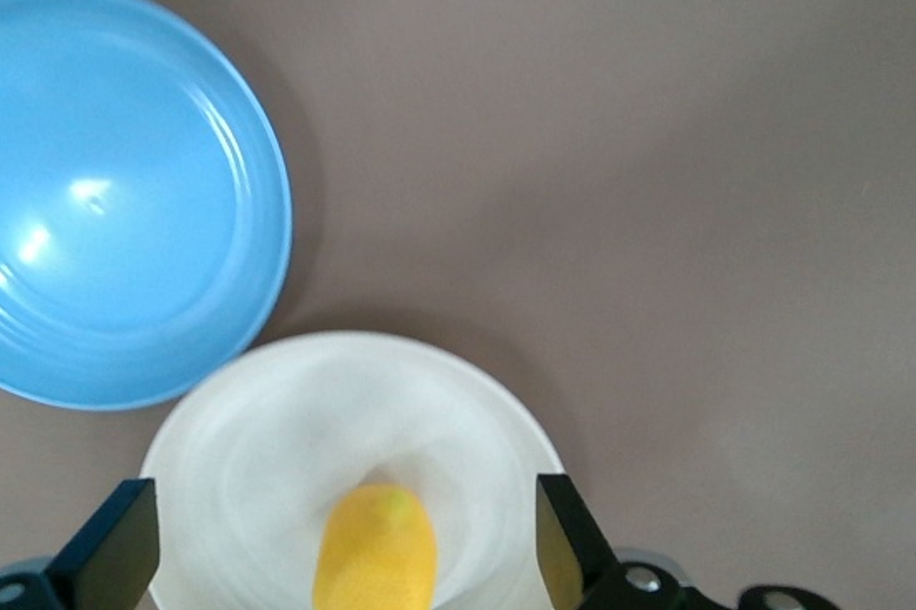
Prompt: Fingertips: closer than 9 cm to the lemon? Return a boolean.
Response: False

